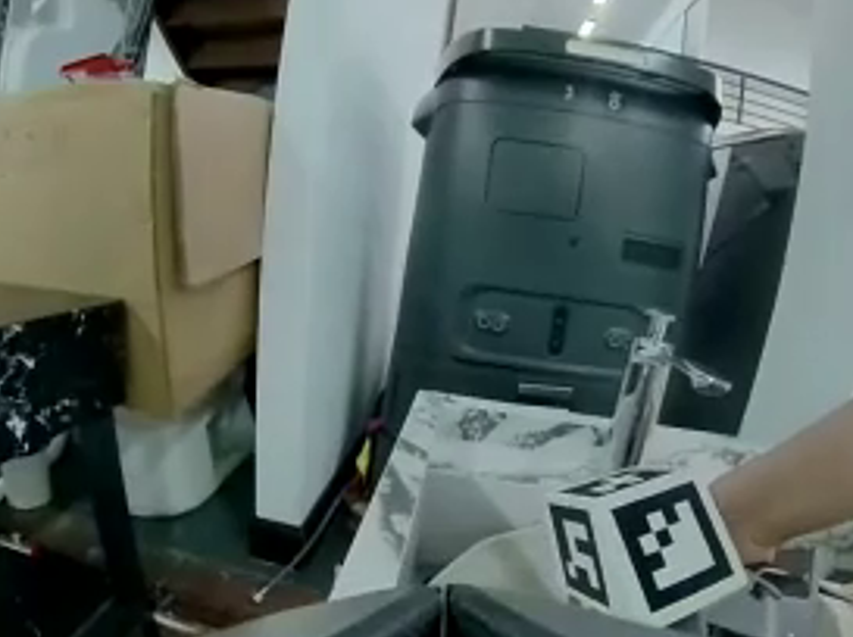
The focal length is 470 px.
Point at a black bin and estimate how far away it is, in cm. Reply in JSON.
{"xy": [585, 241], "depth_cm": 79.9}
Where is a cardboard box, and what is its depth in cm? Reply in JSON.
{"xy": [101, 241], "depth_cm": 55.3}
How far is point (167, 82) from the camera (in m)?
0.478
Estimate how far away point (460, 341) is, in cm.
85.9
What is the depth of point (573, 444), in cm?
51.1
